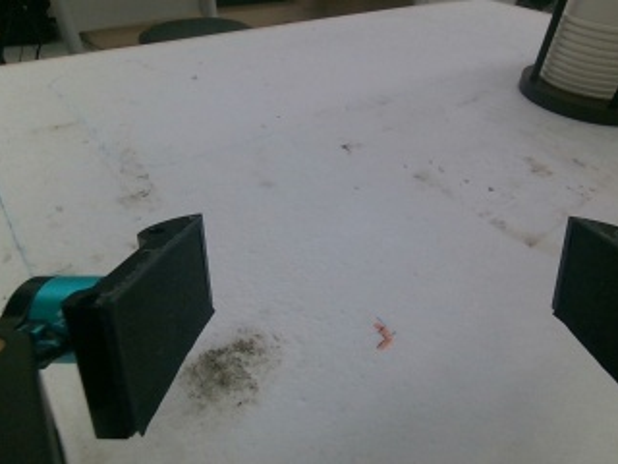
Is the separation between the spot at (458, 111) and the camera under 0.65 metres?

Yes

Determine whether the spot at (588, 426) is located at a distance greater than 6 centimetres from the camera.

Yes

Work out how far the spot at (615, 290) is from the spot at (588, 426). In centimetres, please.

~7.4 centimetres

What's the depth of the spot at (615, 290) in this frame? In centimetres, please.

I'd estimate 7.7 centimetres.

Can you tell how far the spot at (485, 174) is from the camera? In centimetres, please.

I'd estimate 23.6 centimetres.

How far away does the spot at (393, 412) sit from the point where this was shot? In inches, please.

5.1 inches from the camera.

